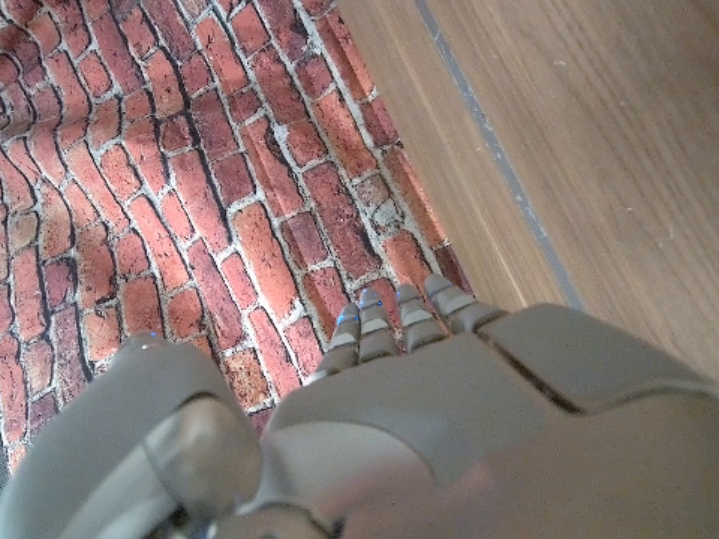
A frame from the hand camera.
- i need the depth for the point at (5, 111)
1. 70 cm
2. 98 cm
- 1. 70 cm
- As seen in the photo, which lies farther from the camera: the point at (193, 54) or the point at (252, 282)?
1. the point at (252, 282)
2. the point at (193, 54)
- 2. the point at (193, 54)
- Length of the straight line joining the point at (252, 282) and the point at (679, 41)?
1. 34 cm
2. 50 cm
- 2. 50 cm
- The point at (611, 21) from the point at (707, 142), distance?
1. 6 cm
2. 13 cm
- 1. 6 cm
- Is the point at (707, 142) nearer the camera than the point at (499, 195), or is it the reverse?
1. the point at (707, 142)
2. the point at (499, 195)
- 1. the point at (707, 142)
- Tell me the distance from the viewpoint to the point at (611, 21).
1. 17 cm
2. 28 cm
- 1. 17 cm
